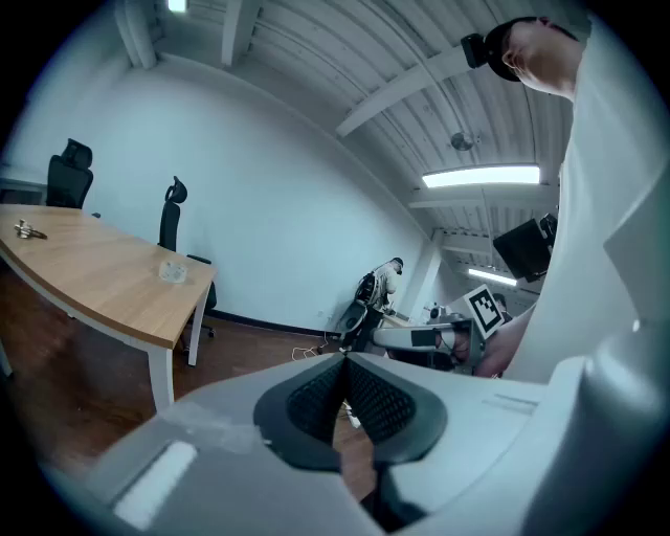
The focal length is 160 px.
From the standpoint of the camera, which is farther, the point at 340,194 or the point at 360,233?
the point at 360,233

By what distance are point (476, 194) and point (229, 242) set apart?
3258mm

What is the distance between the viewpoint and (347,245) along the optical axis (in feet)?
7.633

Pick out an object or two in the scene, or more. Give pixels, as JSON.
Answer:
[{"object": "tape", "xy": [173, 270]}]

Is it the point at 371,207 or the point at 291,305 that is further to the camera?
the point at 371,207

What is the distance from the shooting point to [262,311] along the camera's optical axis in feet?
6.172

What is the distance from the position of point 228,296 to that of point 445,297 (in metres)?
5.872

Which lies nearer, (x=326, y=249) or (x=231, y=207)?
(x=231, y=207)

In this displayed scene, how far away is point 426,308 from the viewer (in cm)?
404.4

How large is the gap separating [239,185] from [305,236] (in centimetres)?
96.9

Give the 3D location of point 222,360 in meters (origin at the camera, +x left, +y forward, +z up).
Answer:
(0.999, 1.068, -0.764)

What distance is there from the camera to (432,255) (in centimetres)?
334.1

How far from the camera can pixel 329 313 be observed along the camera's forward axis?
243.6 cm

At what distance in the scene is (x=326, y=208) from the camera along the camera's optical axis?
2016 mm

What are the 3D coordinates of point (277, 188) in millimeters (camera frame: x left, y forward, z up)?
(708, 1644, 963)

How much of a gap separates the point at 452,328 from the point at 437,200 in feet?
9.068

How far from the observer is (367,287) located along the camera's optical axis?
2092 millimetres

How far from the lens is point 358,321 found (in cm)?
196.3
